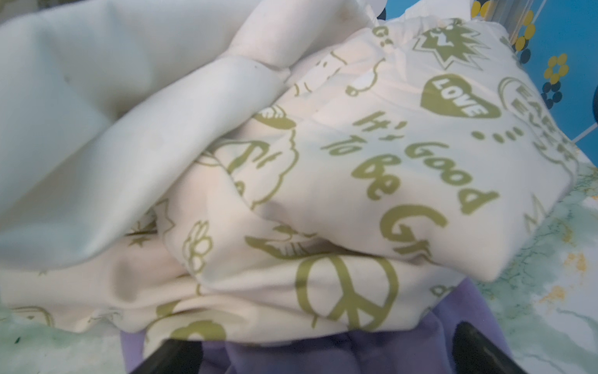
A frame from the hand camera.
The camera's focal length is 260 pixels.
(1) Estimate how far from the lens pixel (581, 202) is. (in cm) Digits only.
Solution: 18.6
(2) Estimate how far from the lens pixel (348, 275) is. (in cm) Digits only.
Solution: 7.5
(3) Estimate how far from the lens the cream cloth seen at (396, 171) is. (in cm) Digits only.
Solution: 6.3
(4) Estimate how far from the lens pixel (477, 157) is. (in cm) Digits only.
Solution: 6.6
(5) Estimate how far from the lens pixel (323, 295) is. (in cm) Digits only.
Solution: 7.6
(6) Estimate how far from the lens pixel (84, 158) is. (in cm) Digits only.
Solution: 7.7
